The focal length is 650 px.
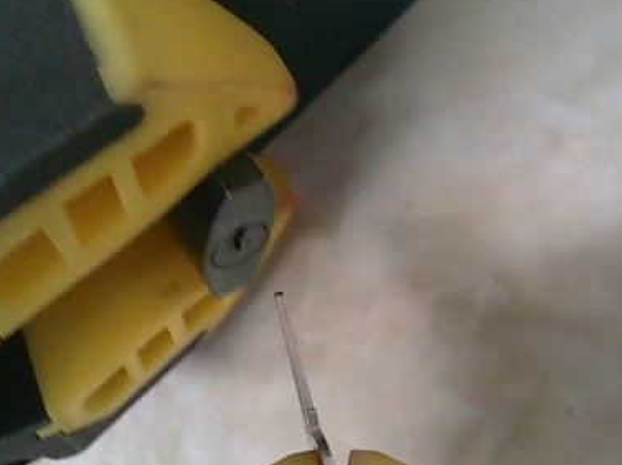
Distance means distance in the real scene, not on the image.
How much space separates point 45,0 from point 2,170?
0.02 meters

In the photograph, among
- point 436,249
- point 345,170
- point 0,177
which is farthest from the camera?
point 345,170

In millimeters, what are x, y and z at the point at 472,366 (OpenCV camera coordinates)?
(27, 23, 109)

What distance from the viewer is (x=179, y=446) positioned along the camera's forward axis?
0.531 ft

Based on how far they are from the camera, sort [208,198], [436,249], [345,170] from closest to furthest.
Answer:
[208,198]
[436,249]
[345,170]

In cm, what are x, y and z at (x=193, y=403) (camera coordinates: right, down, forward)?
(-2.9, 4.3, 16.2)

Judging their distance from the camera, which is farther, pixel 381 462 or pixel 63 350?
pixel 63 350

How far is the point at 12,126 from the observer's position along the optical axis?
0.240ft

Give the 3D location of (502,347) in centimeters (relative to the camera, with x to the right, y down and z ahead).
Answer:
(3.2, 1.9, 10.6)

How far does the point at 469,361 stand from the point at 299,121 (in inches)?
2.98

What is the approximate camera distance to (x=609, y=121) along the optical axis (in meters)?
0.10

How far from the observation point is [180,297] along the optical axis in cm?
11.4

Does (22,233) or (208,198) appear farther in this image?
(208,198)

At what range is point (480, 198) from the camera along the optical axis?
116 mm

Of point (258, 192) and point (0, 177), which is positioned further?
point (258, 192)

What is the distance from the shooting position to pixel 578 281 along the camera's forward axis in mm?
99

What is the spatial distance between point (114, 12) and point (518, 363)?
78 millimetres

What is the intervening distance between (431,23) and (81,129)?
0.09 m

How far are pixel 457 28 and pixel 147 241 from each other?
73mm

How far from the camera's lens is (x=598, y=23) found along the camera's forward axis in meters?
0.11

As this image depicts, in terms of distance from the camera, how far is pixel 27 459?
0.11 meters

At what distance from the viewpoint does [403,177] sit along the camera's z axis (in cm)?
13.1

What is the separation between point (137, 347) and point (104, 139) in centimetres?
4.7
